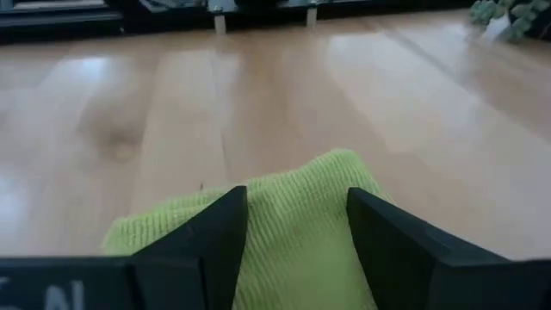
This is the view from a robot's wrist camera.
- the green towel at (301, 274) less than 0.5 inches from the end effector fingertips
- No
